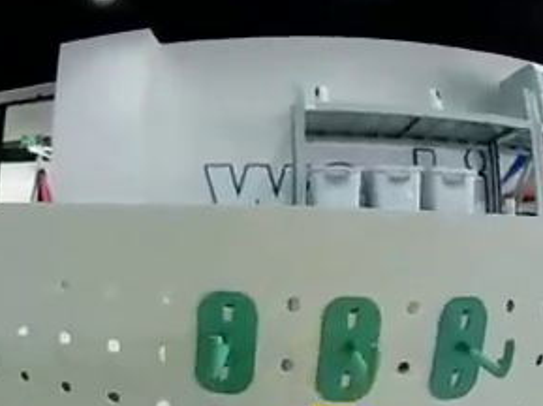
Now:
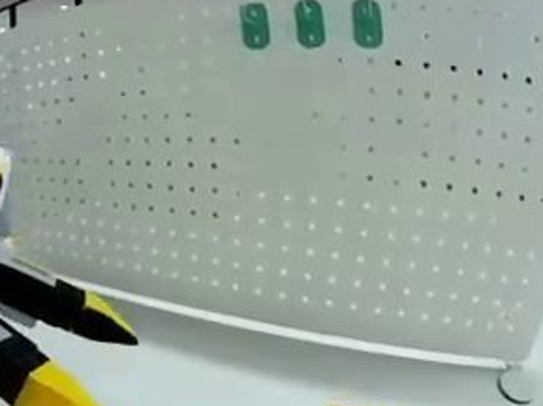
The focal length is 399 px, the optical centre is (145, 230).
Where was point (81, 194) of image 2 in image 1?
out of view
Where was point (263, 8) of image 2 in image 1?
[255, 308]
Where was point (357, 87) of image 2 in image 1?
out of view
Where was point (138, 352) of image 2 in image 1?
out of view
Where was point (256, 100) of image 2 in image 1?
out of view
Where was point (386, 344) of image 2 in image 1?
out of view
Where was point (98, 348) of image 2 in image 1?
out of view
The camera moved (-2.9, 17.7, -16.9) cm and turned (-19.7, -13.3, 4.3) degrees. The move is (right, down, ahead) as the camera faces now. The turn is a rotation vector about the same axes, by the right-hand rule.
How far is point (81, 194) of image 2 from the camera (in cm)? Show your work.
In image 1: out of view, so can't triangulate
Estimated depth ≈ 50.0 cm
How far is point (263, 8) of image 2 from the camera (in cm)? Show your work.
In image 1: (255, 308)
Lens distortion: too large to triangulate
Estimated depth ≈ 31.0 cm
